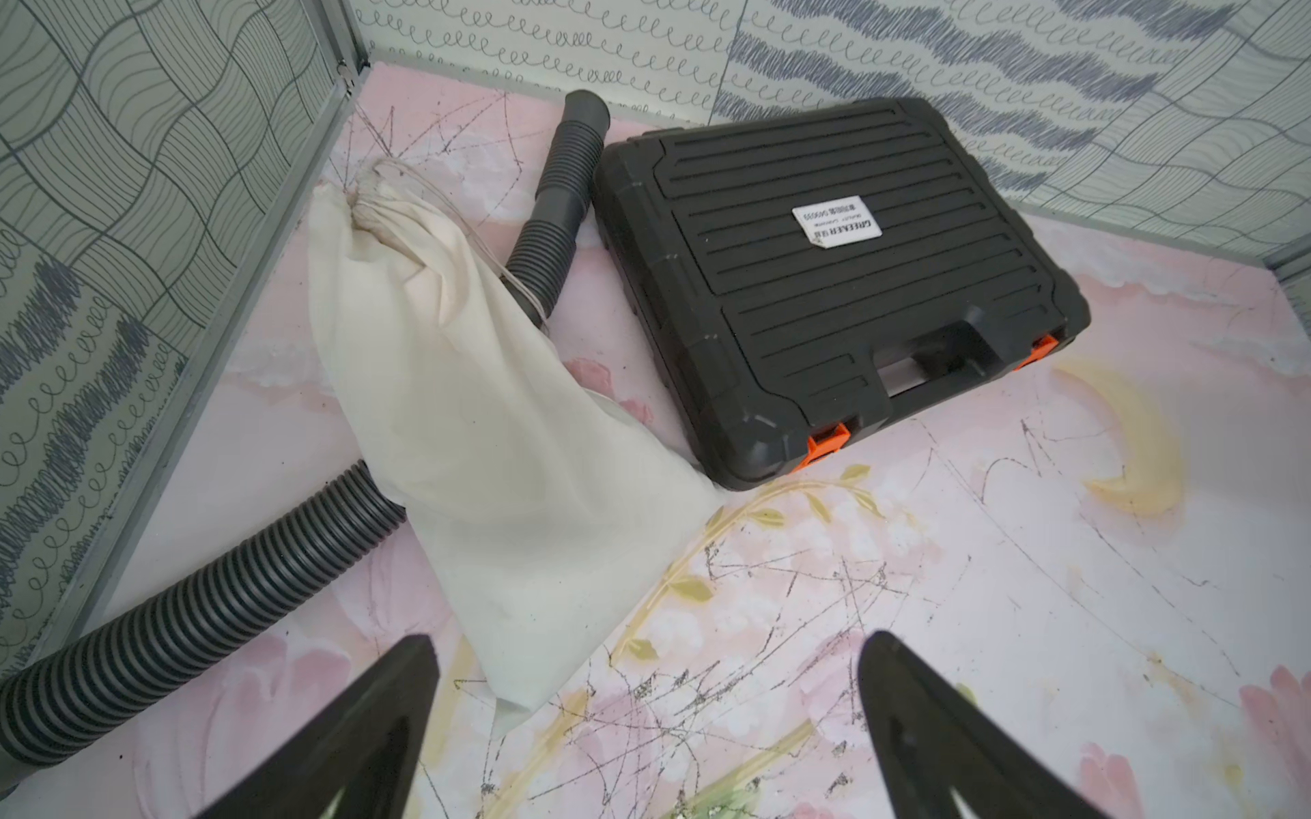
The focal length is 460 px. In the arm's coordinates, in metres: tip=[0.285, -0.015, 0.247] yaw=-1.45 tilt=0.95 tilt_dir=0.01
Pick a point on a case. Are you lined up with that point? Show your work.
Case: at (815, 283)
Spot straight below the gripper: (596, 652)
Error right in the picture ≈ 0.152 m
Error up in the picture ≈ 0.230 m
Picture right, in the arm's axes = (cos(yaw), sin(yaw)) = (cos(-1.45), sin(-1.45)) = (0.121, -0.993)
Picture up, in the arm's axes = (-sin(yaw), cos(yaw)) = (0.993, 0.121)
Move = error right × picture right + error up × picture up = 0.152 × (0.121, -0.993) + 0.230 × (0.993, 0.121) = (0.247, -0.123) m
Goal = tip + move = (0.285, -0.015) + (0.247, -0.123) = (0.532, -0.138) m
Length of the move = √(0.247² + (-0.123)²) = 0.276 m
Lined up (within 0.02 m)? 0.276 ≥ 0.02, so no
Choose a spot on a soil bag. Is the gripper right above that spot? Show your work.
Soil bag: at (454, 398)
Spot straight below the gripper: (596, 652)
Error right in the picture ≈ -0.081 m
Error up in the picture ≈ 0.108 m
Picture right, in the arm's axes = (cos(yaw), sin(yaw)) = (cos(-1.45), sin(-1.45)) = (0.121, -0.993)
Picture up, in the arm's axes = (-sin(yaw), cos(yaw)) = (0.993, 0.121)
Move = error right × picture right + error up × picture up = -0.081 × (0.121, -0.993) + 0.108 × (0.993, 0.121) = (0.097, 0.094) m
Goal = tip + move = (0.285, -0.015) + (0.097, 0.094) = (0.382, 0.079) m
Length of the move = √(0.097² + 0.094²) = 0.135 m
Lined up (within 0.02 m)? 0.135 ≥ 0.02, so no
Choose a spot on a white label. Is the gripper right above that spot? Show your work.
White label: at (838, 224)
Spot straight below the gripper: (596, 652)
Error right in the picture ≈ 0.181 m
Error up in the picture ≈ 0.290 m
Picture right, in the arm's axes = (cos(yaw), sin(yaw)) = (cos(-1.45), sin(-1.45)) = (0.121, -0.993)
Picture up, in the arm's axes = (-sin(yaw), cos(yaw)) = (0.993, 0.121)
Move = error right × picture right + error up × picture up = 0.181 × (0.121, -0.993) + 0.290 × (0.993, 0.121) = (0.310, -0.145) m
Goal = tip + move = (0.285, -0.015) + (0.310, -0.145) = (0.595, -0.160) m
Length of the move = √(0.310² + (-0.145)²) = 0.342 m
Lined up (within 0.02 m)? 0.342 ≥ 0.02, so no
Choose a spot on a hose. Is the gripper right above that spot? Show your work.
Hose: at (214, 596)
Spot straight below the gripper: (596, 652)
Error right in the picture ≈ -0.200 m
Error up in the picture ≈ 0.025 m
Picture right, in the arm's axes = (cos(yaw), sin(yaw)) = (cos(-1.45), sin(-1.45)) = (0.121, -0.993)
Picture up, in the arm's axes = (-sin(yaw), cos(yaw)) = (0.993, 0.121)
Move = error right × picture right + error up × picture up = -0.200 × (0.121, -0.993) + 0.025 × (0.993, 0.121) = (0.001, 0.202) m
Goal = tip + move = (0.285, -0.015) + (0.001, 0.202) = (0.286, 0.187) m
Length of the move = √(0.001² + 0.202²) = 0.202 m
Lined up (within 0.02 m)? 0.202 ≥ 0.02, so no
